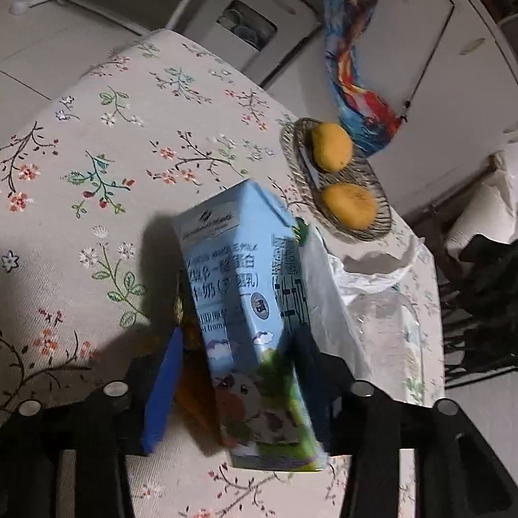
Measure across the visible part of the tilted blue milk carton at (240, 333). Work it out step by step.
Actual size ~ 4.1 cm
Edge pixels: (203, 342), (307, 320)
Size in the image = sqrt((307 - 203)**2 + (342 - 320)**2) = 106 px
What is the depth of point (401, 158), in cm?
106.2
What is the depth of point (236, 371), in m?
0.105
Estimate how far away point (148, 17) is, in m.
0.926
